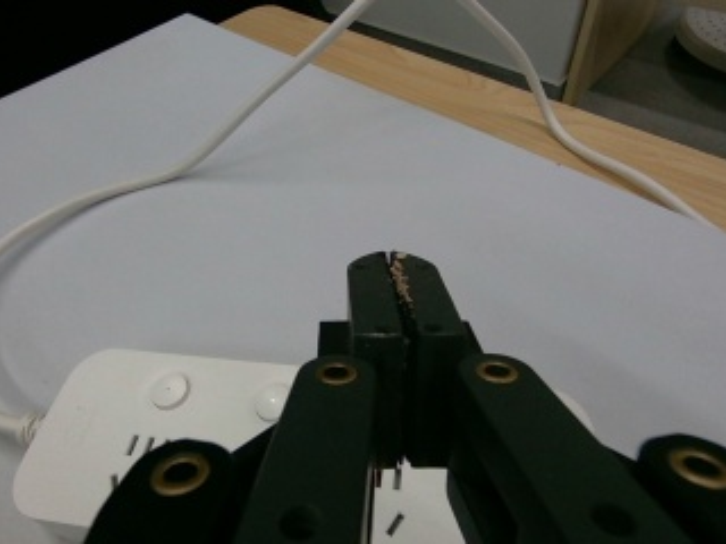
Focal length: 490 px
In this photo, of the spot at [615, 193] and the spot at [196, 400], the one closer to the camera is the spot at [196, 400].
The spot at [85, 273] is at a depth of 0.278 m.
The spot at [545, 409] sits 0.064 m from the camera.
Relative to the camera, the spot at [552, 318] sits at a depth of 0.239 m.
